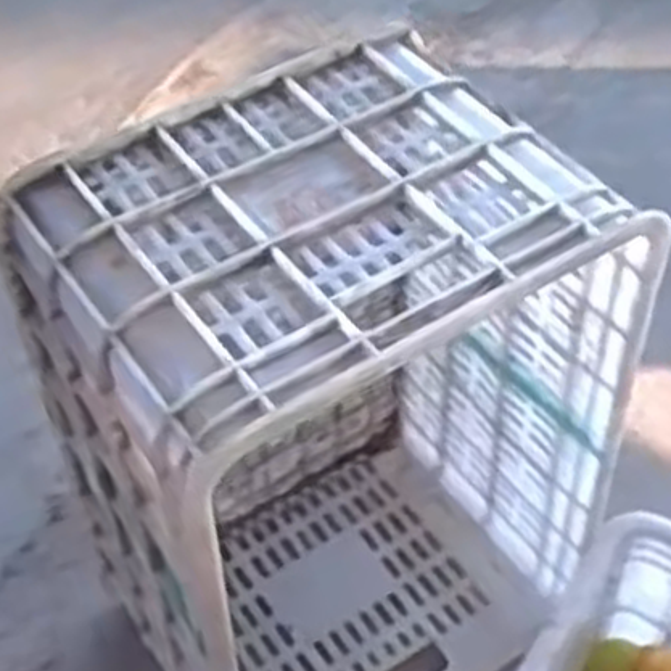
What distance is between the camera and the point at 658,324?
1.40m

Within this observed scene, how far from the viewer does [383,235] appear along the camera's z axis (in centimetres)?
74.9

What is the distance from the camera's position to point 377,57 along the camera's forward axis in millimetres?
871

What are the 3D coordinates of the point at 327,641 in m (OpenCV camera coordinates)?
(-0.007, 0.279, 1.113)

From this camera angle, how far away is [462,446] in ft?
3.75

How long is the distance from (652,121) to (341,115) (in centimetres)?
83.0

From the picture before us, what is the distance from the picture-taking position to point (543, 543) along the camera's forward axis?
1096 mm

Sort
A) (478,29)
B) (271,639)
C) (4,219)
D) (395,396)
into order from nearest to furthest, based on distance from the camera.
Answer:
(4,219) → (271,639) → (395,396) → (478,29)

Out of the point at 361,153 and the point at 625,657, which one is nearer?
the point at 361,153

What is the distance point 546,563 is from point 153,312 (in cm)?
54.2

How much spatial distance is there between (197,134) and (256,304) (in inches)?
6.79

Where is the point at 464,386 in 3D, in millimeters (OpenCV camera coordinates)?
(118, 47, 1096)

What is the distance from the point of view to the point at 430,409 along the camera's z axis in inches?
47.12

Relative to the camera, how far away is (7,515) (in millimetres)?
1212

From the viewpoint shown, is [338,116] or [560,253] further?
[338,116]

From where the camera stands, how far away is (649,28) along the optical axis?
176.2 cm

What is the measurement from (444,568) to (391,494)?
0.335ft

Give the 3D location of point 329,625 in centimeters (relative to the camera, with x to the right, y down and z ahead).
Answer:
(-0.5, 26.6, 112.0)

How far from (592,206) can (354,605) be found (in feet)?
1.70

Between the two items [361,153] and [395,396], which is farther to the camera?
[395,396]

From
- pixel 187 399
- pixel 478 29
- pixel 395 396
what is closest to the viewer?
pixel 187 399

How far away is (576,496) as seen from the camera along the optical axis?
99.0 centimetres

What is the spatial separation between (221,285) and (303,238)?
0.203 feet
